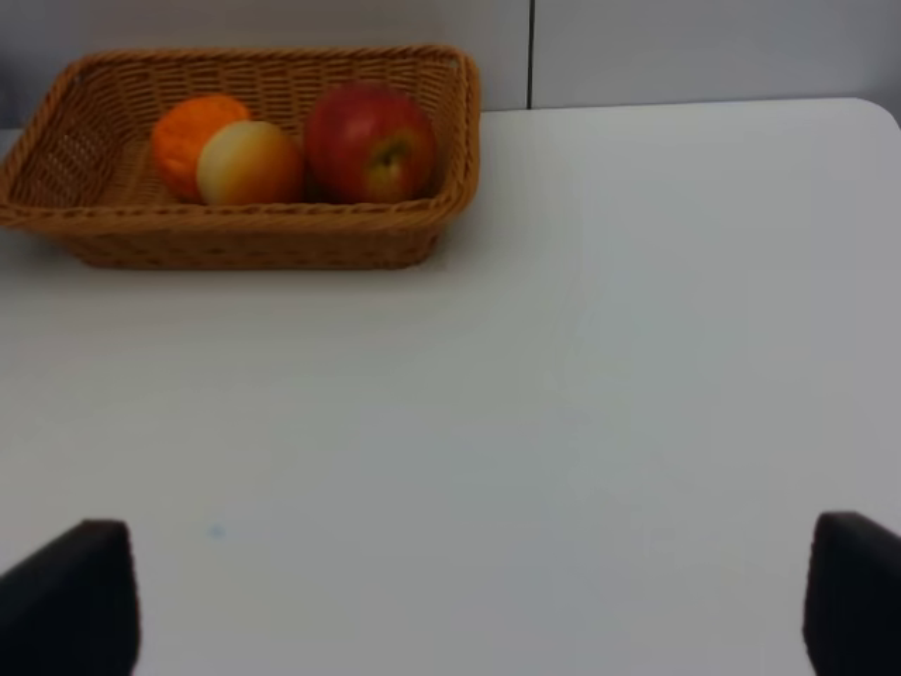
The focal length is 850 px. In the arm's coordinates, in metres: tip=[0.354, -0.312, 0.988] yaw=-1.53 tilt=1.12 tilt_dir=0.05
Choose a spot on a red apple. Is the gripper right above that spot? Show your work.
Red apple: at (370, 144)
Spot straight below the gripper: below the image
Error right in the image ~ -0.053 m
Error up in the image ~ 0.385 m
Image right, in the arm's axes = (cos(yaw), sin(yaw)) = (cos(-1.53), sin(-1.53)) = (0.041, -0.999)
Image up, in the arm's axes = (-sin(yaw), cos(yaw)) = (0.999, 0.041)
Move = error right * image right + error up * image up = -0.053 * (0.041, -0.999) + 0.385 * (0.999, 0.041) = (0.382, 0.069) m
Goal = tip + move = (0.354, -0.312) + (0.382, 0.069) = (0.736, -0.243) m
Distance to move = sqrt(0.382**2 + 0.069**2) = 0.388 m
Lined up (within 0.02 m)? 0.388 >= 0.02, so no
